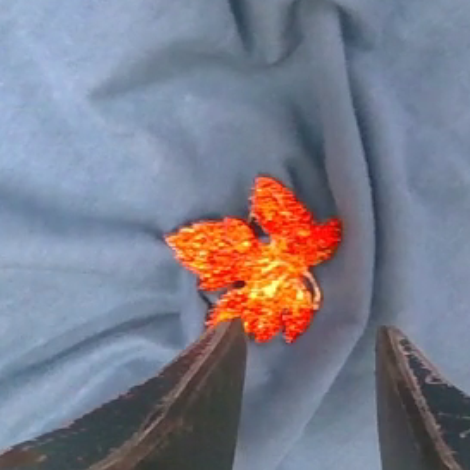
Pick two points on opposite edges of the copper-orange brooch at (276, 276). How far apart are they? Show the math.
Actual span ≈ 3.5 cm
Edges: (239, 218), (307, 324)
Span in pixels = √((307 − 239)² + (324 − 218)²) = 126 px
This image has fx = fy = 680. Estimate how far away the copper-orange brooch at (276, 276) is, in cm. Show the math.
Depth = focal length × actual span ÷ span in pixels = 680 × 3.5 ÷ 126 = 18.9 cm
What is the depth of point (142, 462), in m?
0.07
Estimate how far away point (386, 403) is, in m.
0.12
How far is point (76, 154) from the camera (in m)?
0.17
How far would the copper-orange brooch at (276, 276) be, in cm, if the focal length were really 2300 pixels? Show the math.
Depth = focal length × actual span ÷ span in pixels = 2300 × 3.5 ÷ 126 = 63.9 cm
